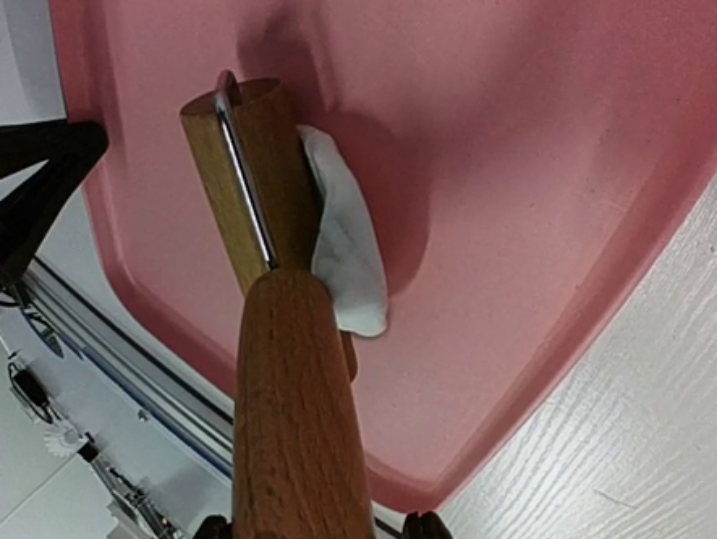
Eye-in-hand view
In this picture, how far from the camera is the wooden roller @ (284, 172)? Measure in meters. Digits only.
0.138
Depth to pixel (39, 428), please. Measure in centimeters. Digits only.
158.7
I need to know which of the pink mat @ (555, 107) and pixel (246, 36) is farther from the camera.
pixel (246, 36)
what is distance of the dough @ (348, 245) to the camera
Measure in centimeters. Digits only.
14.5
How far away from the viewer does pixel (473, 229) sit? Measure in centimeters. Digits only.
14.4
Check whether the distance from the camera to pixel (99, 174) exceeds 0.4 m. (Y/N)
N.
